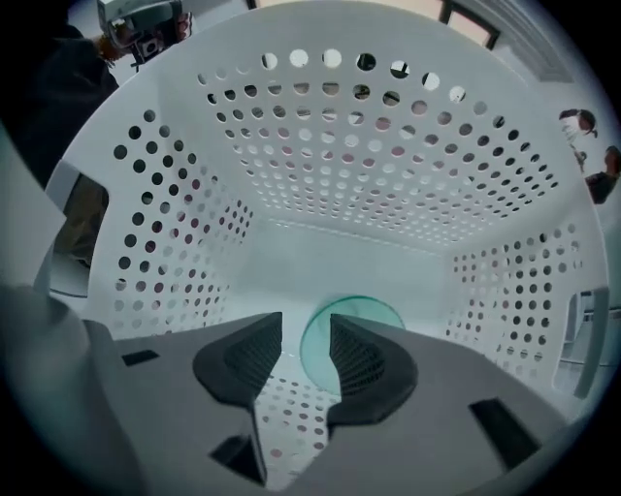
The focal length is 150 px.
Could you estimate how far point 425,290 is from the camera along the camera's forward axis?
16.92 inches
